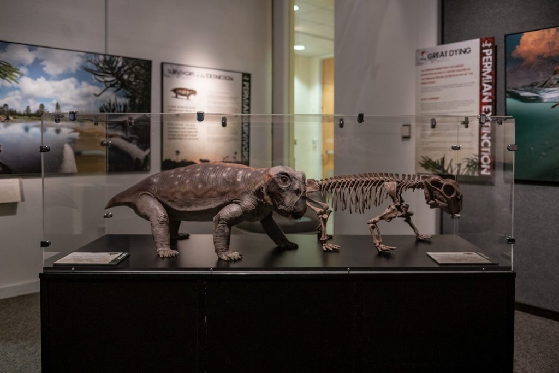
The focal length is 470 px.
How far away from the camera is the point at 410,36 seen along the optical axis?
4.34m

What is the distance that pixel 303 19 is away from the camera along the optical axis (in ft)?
18.2

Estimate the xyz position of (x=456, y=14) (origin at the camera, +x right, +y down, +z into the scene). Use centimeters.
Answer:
(161, -156, 427)

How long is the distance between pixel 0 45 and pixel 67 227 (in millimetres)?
2196

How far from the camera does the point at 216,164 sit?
2.66 m

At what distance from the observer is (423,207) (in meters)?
3.22

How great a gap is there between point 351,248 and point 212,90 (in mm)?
3078

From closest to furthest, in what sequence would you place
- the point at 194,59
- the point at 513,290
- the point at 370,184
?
the point at 513,290 → the point at 370,184 → the point at 194,59

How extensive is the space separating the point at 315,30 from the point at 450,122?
316 centimetres

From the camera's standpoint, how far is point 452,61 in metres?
4.12

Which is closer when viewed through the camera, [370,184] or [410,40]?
[370,184]

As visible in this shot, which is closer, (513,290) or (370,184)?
(513,290)

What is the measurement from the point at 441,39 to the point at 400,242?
2395 mm

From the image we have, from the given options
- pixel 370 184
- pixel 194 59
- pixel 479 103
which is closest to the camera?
pixel 370 184

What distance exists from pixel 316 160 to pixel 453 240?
3.30 feet

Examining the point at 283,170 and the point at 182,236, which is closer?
the point at 283,170

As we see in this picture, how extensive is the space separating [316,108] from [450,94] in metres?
2.11

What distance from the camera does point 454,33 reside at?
429cm

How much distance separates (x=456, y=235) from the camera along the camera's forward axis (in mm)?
3127

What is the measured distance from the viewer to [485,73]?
13.1ft

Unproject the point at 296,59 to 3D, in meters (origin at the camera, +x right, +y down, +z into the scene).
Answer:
(0.21, -1.57, 5.82)

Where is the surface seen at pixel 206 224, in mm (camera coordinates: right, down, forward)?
(-466, 244, 3002)

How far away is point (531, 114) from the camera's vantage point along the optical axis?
150 inches
